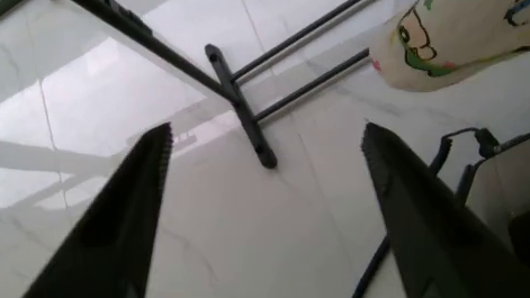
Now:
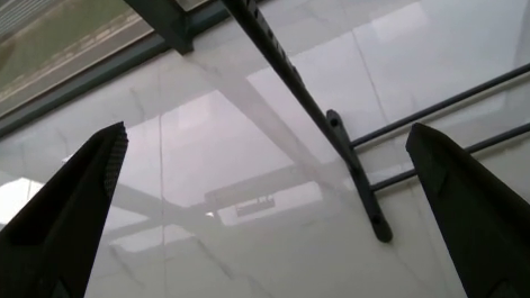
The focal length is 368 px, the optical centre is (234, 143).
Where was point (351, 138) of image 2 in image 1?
[232, 71]
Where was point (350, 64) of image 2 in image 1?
out of view
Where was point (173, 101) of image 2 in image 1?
[49, 53]
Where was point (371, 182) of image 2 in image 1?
[254, 113]
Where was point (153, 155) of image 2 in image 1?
[38, 115]
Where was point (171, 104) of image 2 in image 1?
[47, 56]
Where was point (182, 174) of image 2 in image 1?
[72, 131]
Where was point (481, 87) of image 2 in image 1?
[345, 5]
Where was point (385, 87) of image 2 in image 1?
[259, 14]
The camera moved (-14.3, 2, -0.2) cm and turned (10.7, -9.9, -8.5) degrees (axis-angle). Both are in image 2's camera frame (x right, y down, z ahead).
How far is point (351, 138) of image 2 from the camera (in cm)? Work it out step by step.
Same point in image 1: (232, 71)
Lens distortion: small
Without the rotation = (232, 71) rotated by (-10.7, 9.9, 8.5) degrees = (301, 145)
Shift in x = 301 - 351 = -50 px
Pixels from centre = 301 - 234 = 67 px
Depth = (focal length * move right - pixels from centre * move ahead) / shift = (368 * (-14.3) - 67 * (-0.2)) / (-50) = (-5262.4 - (-13.4)) / (-50) = -5249 / (-50) = 105.0 cm
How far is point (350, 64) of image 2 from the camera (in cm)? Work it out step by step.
Same point in image 1: out of view, so can't triangulate
Estimated depth: about 110.5 cm
